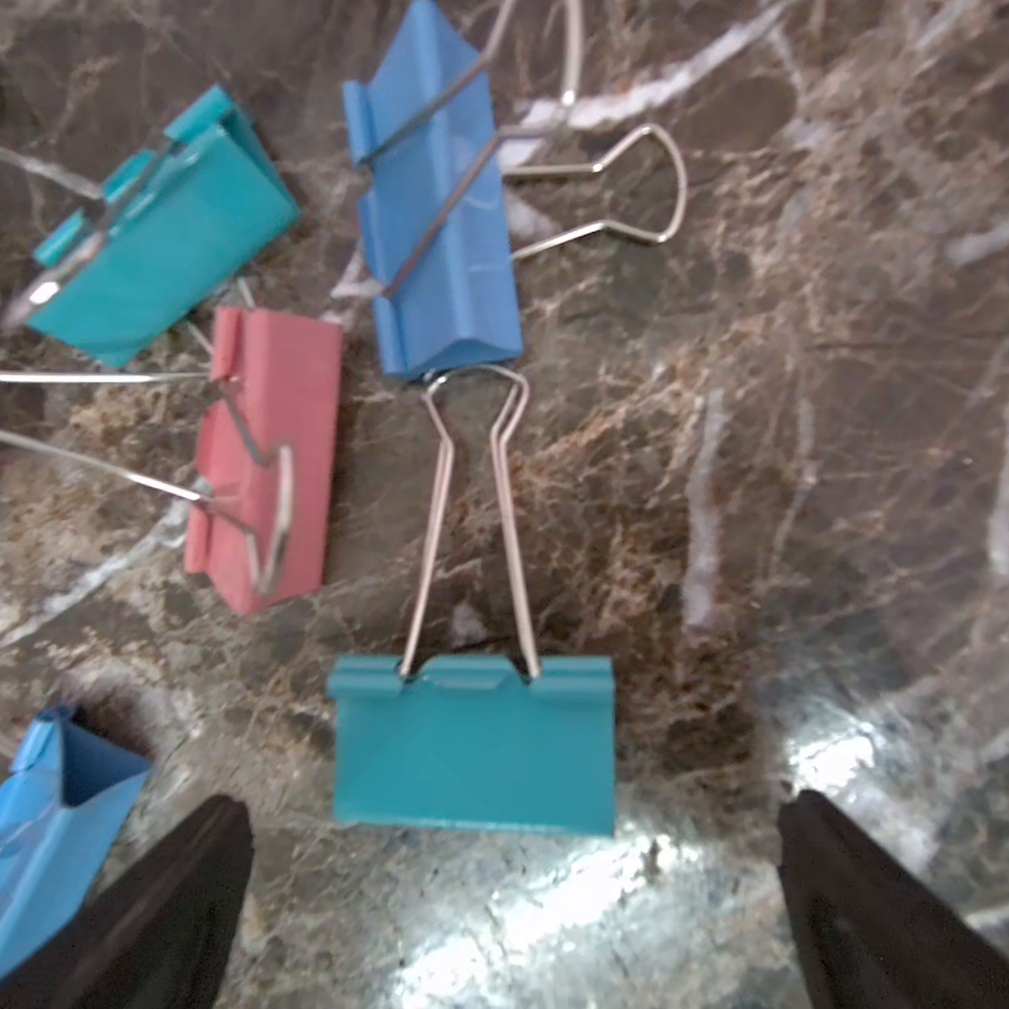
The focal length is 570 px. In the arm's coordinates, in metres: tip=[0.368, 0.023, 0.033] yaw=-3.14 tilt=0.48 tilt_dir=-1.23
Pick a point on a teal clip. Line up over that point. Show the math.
Teal clip: at (475, 741)
Where the gripper would land: (511, 820)
Offset right in the image ≈ -0.006 m
Offset up in the image ≈ 0.012 m
Image right, in the arm's axes = (cos(yaw), sin(yaw)) = (cos(-3.14), sin(-3.14)) = (-1.000, -0.002)
Image up, in the arm's axes = (-sin(yaw), cos(yaw)) = (0.002, -1.000)
Move = offset right × image right + offset up × image up = -0.006 × (-1.000, -0.002) + 0.012 × (0.002, -1.000) = (0.006, -0.012) m
Goal = tip + move = (0.368, 0.023) + (0.006, -0.012) = (0.374, 0.011) m
Length of the move = √(0.006² + (-0.012)²) = 0.013 m
Lined up to begin with (within 0.02 m)? 0.013 < 0.02, so yes
